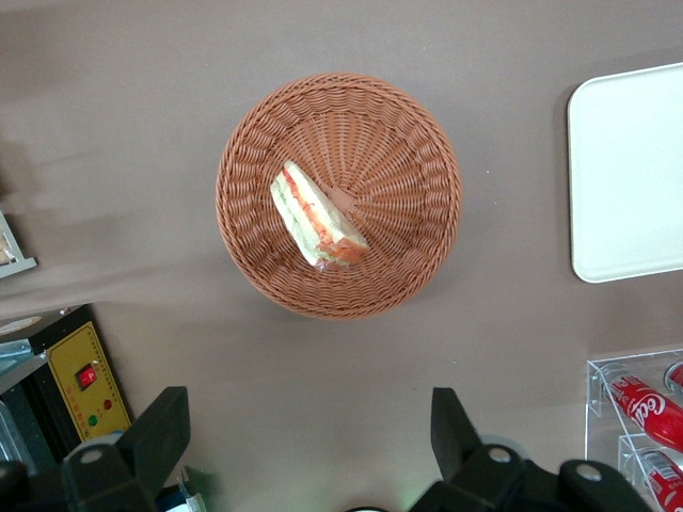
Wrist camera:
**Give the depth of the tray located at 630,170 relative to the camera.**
Somewhere near 53.5 centimeters.

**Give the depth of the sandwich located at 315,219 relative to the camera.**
Somewhere near 44.3 centimeters.

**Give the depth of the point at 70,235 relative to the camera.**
Somewhere near 55.9 centimeters.

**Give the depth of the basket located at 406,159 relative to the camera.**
Somewhere near 51.8 centimeters.

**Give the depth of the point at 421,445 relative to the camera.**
Somewhere near 64.4 centimeters.

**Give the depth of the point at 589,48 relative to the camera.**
Somewhere near 50.1 centimeters.

